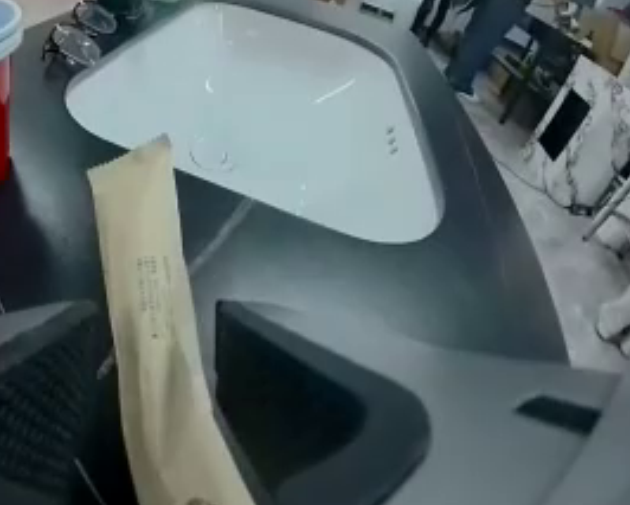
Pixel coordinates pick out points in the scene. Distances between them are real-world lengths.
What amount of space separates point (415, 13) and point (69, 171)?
4760mm

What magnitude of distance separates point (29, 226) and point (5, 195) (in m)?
0.03

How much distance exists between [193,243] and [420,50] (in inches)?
23.55

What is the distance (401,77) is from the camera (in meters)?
0.47

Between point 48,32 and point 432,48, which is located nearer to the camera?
point 48,32

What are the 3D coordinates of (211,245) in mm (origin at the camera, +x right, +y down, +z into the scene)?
(-52, -2, 186)

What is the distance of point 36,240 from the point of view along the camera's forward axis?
0.13 meters

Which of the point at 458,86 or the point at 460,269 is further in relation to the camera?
the point at 458,86

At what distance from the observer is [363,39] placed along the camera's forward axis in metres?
0.54

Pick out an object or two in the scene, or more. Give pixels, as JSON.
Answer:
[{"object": "tan toiletry packet", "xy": [171, 363]}]

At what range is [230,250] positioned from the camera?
19.1cm

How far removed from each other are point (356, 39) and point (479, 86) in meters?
3.56

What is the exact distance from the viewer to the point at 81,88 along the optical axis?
209 millimetres

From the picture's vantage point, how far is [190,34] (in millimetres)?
360

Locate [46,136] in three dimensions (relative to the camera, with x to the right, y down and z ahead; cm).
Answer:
(-16.1, -6.4, 16.7)

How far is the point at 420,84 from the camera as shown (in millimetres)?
475

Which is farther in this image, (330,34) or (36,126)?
(330,34)

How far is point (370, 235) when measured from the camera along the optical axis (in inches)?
9.57
